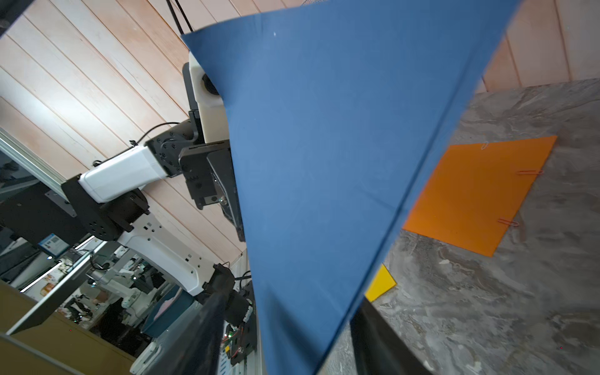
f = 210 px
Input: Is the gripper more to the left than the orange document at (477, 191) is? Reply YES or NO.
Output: YES.
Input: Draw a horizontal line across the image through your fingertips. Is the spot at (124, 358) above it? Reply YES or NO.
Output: NO.
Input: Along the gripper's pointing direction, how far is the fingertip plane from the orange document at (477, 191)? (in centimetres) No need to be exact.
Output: 24 cm.
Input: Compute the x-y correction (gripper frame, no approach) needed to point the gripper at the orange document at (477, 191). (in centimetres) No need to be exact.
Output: 31 cm right, 7 cm down.
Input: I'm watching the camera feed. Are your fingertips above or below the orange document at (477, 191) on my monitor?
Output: Below.
